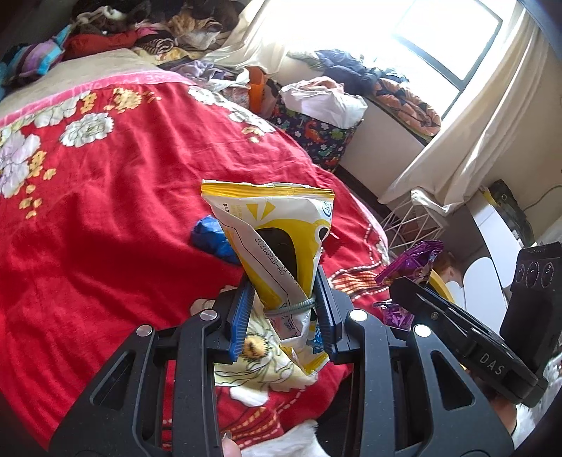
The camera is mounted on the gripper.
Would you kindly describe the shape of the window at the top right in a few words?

Four-sided, with straight edges

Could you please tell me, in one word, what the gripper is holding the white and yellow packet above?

Bed

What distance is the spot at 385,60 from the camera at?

Approx. 1434 mm

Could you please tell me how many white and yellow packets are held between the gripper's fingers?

There is one white and yellow packet held between the gripper's fingers.

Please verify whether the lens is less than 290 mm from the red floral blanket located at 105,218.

Yes

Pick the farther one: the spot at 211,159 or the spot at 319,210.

The spot at 211,159

